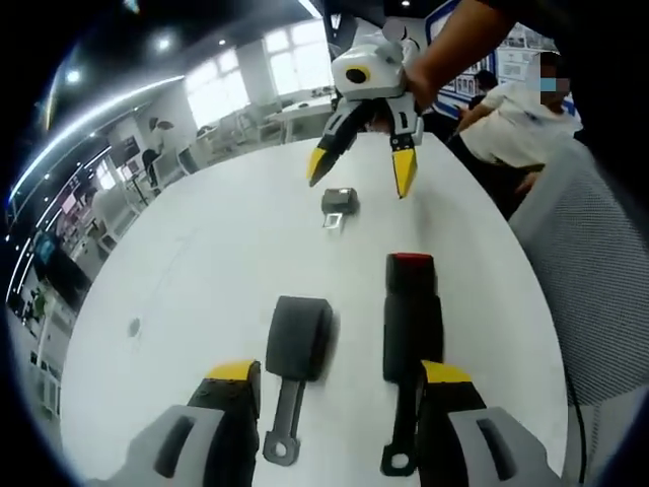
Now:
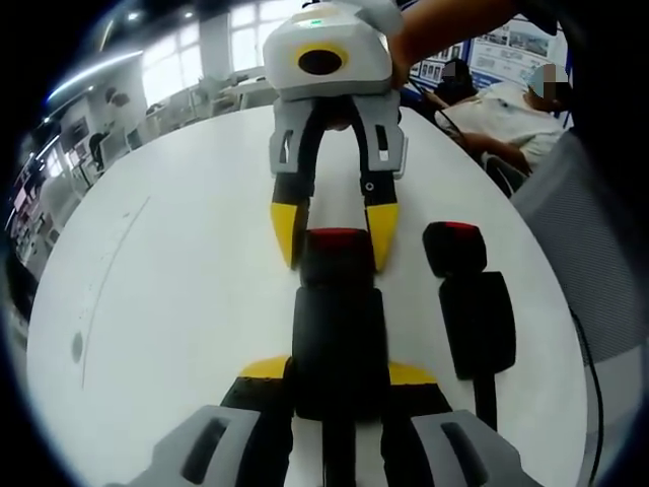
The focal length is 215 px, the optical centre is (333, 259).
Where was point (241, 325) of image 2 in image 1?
[251, 317]
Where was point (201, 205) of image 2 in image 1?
[238, 235]
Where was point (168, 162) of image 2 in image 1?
[216, 195]
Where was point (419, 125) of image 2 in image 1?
[434, 149]
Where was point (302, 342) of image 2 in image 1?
[272, 325]
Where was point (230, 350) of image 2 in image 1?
[241, 331]
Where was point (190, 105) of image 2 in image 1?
[239, 128]
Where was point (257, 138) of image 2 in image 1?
[286, 176]
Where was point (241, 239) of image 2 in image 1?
[261, 262]
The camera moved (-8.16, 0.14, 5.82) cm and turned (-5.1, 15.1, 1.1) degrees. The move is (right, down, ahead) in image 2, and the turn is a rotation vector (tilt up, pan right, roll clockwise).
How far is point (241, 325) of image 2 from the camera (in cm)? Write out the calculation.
In image 1: (251, 317)
Lens distortion: too large to triangulate
Estimated depth ~ 13.8 cm
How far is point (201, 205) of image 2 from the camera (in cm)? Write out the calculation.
In image 1: (238, 235)
Lens distortion: too large to triangulate
Estimated depth ~ 21.9 cm
